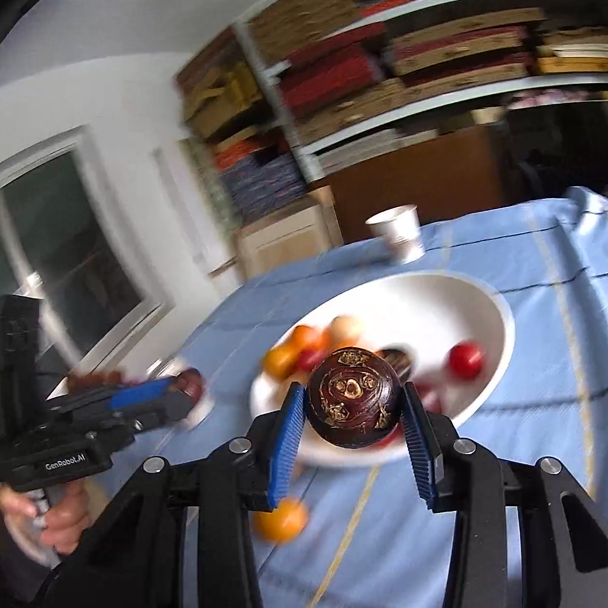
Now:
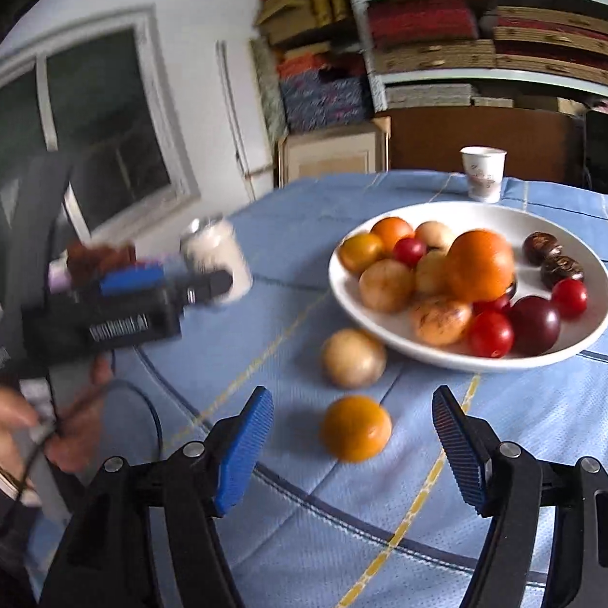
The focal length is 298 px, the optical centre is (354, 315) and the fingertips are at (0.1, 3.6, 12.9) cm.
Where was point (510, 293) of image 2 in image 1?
[406, 374]
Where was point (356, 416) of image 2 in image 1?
[281, 511]
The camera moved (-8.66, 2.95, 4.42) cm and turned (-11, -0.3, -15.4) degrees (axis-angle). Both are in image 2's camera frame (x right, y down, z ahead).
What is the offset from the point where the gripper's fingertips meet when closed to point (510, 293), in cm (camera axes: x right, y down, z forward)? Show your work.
Match in image 1: (406, 374)
Lens distortion: too large to triangulate
Depth by eye ≈ 21.1 cm
Right of the camera ≈ 12.3 cm
Down from the camera ≈ -1.7 cm
From the fingertips = (right, down, depth) − fingertips = (12.3, -1.7, 21.1) − (0.1, 3.6, 12.9) = (12.2, -5.3, 8.2) cm
Would closing now pinch that exact spot? no
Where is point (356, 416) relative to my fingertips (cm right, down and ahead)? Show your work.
Match in image 1: (281, 511)
Lens distortion: too large to triangulate
Depth by eye ≈ 14.9 cm
Right of the camera ≈ 0.1 cm
Down from the camera ≈ 5.3 cm
From the fingertips = (right, down, depth) − fingertips = (0.1, 5.3, 14.9) − (0.1, 3.6, 12.9) = (0.0, 1.7, 2.0) cm
Would closing now pinch that exact spot? no
